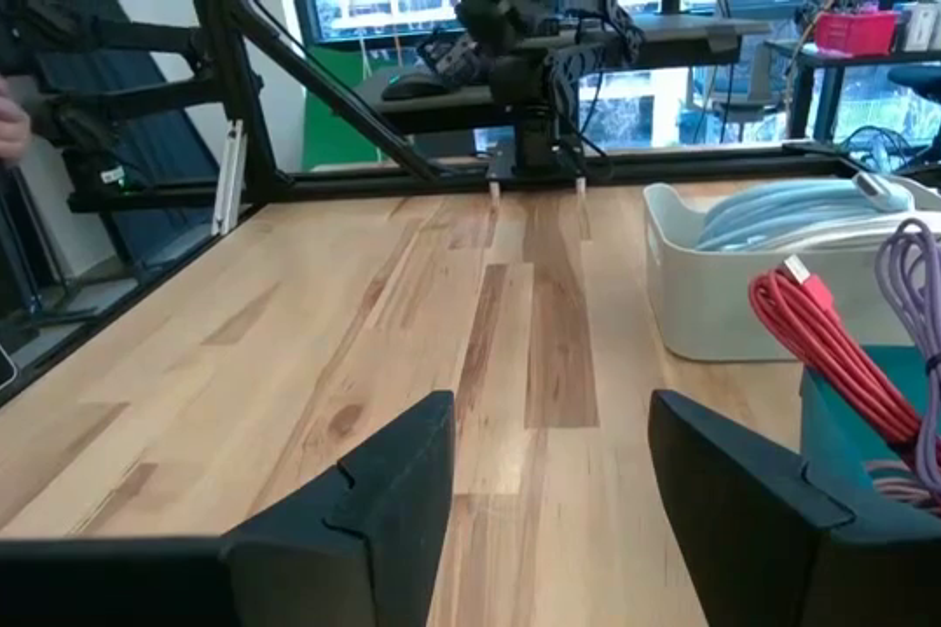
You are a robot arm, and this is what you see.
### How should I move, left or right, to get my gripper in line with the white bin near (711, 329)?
Easy: right.

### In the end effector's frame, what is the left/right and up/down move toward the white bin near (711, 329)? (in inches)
You'd move 5 in right and 3 in down.

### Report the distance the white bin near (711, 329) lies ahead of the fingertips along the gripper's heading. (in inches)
Roughly 9 in ahead of the tips.

